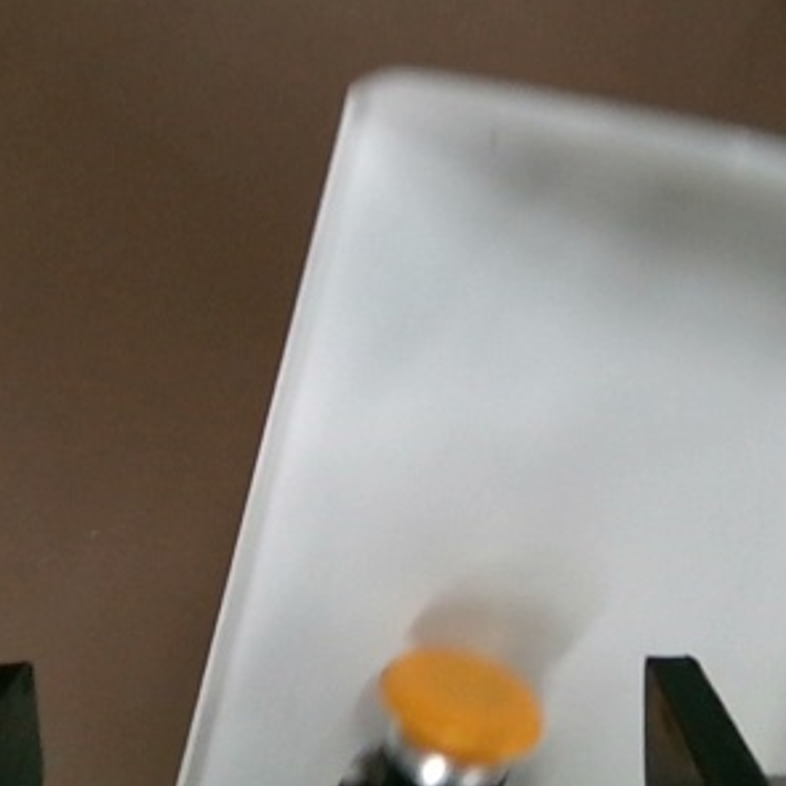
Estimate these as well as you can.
[request] How wide should I open the fingers to get around the yellow button?
[reply] 40 millimetres
[request] What's the distance to the yellow button from the camera position?
[reply] 243 millimetres
